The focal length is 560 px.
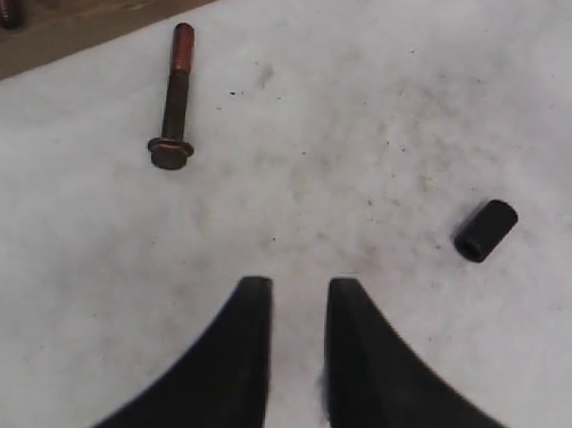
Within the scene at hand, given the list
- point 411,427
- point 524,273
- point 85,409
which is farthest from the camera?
point 524,273

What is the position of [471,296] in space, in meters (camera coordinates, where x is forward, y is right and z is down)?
(0.294, 0.095, 0.042)

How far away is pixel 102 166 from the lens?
0.815 feet

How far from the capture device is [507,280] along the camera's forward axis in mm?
303

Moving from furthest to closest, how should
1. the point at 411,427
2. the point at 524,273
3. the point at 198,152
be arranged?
the point at 524,273 → the point at 198,152 → the point at 411,427

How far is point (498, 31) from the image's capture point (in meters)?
0.338

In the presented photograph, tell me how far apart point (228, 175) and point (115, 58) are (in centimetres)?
7.6

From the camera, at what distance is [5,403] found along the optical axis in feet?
0.725

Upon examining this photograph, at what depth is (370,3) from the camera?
0.312 meters

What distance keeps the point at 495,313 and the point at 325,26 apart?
0.580 feet

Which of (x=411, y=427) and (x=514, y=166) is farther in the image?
(x=514, y=166)

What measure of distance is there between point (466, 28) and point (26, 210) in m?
0.260

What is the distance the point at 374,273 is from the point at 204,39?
0.473ft

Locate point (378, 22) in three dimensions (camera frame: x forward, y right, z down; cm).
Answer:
(31.2, 5.2, -10.9)

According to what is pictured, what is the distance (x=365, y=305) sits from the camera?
10.3 cm

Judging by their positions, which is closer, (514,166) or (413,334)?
(413,334)

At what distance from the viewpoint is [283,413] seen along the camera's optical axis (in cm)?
25.2

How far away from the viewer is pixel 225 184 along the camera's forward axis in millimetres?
264

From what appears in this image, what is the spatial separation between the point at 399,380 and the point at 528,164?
27.9cm

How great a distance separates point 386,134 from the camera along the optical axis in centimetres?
29.8

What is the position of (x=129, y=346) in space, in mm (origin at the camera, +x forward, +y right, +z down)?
(238, -64, 54)

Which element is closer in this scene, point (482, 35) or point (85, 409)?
point (85, 409)

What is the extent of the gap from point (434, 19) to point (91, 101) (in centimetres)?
20.1
